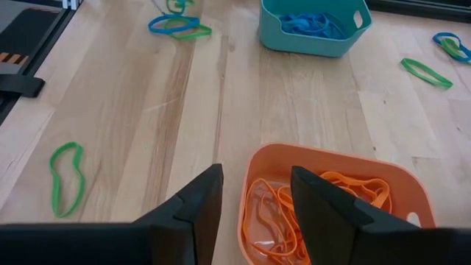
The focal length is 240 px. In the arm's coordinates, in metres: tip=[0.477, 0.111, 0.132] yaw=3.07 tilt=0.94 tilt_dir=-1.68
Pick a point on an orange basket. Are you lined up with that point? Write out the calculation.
Orange basket: at (278, 155)
Going straight down, the gripper lands at: (244, 218)
Gap right in the picture: about 0.033 m
Gap up in the picture: about 0.059 m
Picture right, in the arm's axes = (cos(yaw), sin(yaw)) = (cos(3.07), sin(3.07)) = (-0.997, 0.072)
Picture up, in the arm's axes = (-sin(yaw), cos(yaw)) = (-0.072, -0.997)
Move = gap right * picture right + gap up * picture up = 0.033 * (-0.997, 0.072) + 0.059 * (-0.072, -0.997) = (-0.037, -0.056) m
New position = tip + move = (0.477, 0.111) + (-0.037, -0.056) = (0.440, 0.055) m
Distance to move = sqrt((-0.037)^2 + (-0.056)^2) = 0.067 m
Lined up (within 0.02 m)? 0.067 >= 0.02, so no
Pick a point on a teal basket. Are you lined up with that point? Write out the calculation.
Teal basket: at (280, 40)
Going straight down, the gripper lands at: (244, 218)
Gap right in the picture: about 0.057 m
Gap up in the picture: about 0.248 m
Picture right, in the arm's axes = (cos(yaw), sin(yaw)) = (cos(3.07), sin(3.07)) = (-0.997, 0.072)
Picture up, in the arm's axes = (-sin(yaw), cos(yaw)) = (-0.072, -0.997)
Move = gap right * picture right + gap up * picture up = 0.057 * (-0.997, 0.072) + 0.248 * (-0.072, -0.997) = (-0.075, -0.243) m
New position = tip + move = (0.477, 0.111) + (-0.075, -0.243) = (0.402, -0.132) m
Distance to move = sqrt((-0.075)^2 + (-0.243)^2) = 0.254 m
Lined up (within 0.02 m)? 0.254 >= 0.02, so no
